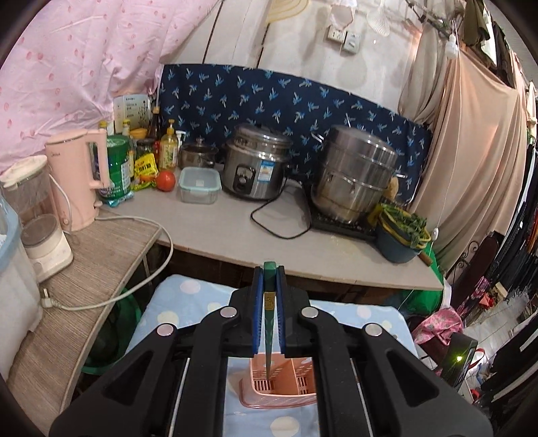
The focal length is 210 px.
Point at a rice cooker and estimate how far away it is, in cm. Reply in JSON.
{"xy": [257, 161], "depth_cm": 68.7}
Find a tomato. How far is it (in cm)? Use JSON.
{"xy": [166, 176], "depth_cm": 66.7}
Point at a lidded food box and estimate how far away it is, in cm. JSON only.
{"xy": [198, 180], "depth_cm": 67.6}
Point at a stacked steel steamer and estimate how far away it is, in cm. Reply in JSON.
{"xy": [353, 175], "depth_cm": 62.3}
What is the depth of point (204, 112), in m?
0.878
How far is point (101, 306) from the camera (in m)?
0.254
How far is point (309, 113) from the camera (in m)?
0.846
